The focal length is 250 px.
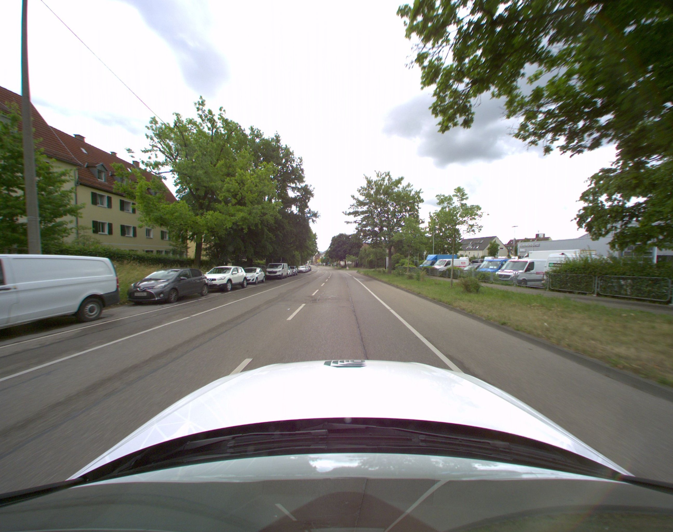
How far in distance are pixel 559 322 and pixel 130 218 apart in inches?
1594

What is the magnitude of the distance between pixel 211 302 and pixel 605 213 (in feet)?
54.0

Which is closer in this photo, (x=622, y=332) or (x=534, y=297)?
(x=622, y=332)

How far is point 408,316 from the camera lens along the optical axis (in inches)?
298

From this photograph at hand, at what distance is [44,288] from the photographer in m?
6.15

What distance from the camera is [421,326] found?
6249mm

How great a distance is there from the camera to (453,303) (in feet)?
28.9

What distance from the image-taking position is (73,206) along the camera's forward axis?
1076 centimetres

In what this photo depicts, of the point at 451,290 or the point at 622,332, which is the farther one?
the point at 451,290

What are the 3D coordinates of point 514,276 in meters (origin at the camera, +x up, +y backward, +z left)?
(-0.84, -18.77, -12.90)

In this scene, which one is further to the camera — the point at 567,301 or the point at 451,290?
the point at 451,290

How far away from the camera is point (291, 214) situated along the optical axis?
139 feet

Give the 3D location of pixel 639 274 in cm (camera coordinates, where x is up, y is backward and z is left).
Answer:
(-38, -929, -1102)

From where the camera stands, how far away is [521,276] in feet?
61.4

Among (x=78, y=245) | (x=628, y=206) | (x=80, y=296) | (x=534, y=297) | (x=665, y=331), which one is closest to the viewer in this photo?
(x=665, y=331)

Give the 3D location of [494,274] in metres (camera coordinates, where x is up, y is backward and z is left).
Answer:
(-0.77, -18.93, -11.50)

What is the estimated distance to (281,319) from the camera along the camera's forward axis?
23.6ft

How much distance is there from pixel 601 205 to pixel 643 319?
6853 millimetres

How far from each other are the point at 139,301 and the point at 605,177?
53.2 ft

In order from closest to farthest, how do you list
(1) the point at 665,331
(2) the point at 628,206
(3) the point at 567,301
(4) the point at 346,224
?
(1) the point at 665,331 → (3) the point at 567,301 → (2) the point at 628,206 → (4) the point at 346,224

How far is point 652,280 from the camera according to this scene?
9.01 metres

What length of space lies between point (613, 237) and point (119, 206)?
136 ft

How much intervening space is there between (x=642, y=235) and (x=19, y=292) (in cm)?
1871
